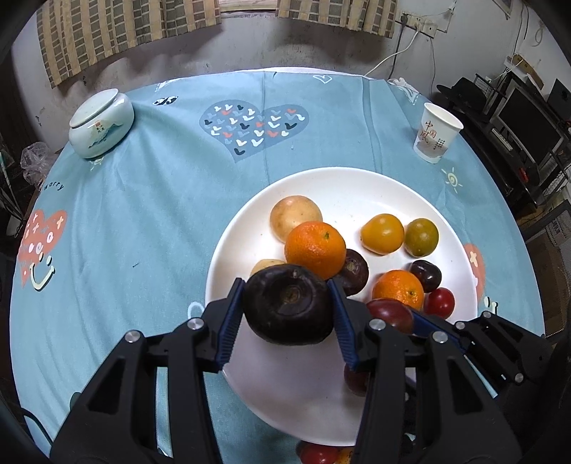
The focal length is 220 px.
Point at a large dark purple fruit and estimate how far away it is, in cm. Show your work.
Pixel: (288, 306)
Edges: (242, 306), (332, 303)
Size in pixels = sqrt((332 - 242)^2 + (306 - 303)^2) = 90 px
True size ≈ 4.4 cm
Depth = focal length * true size / size in pixels = 220 * 4.4 / 90 = 10.8 cm
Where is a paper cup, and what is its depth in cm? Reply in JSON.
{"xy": [441, 126], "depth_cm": 23.6}
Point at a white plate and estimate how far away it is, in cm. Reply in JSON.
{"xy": [294, 387], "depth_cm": 13.7}
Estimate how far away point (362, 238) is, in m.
0.195
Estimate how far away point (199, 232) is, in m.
0.207
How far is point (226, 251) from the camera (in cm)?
16.7
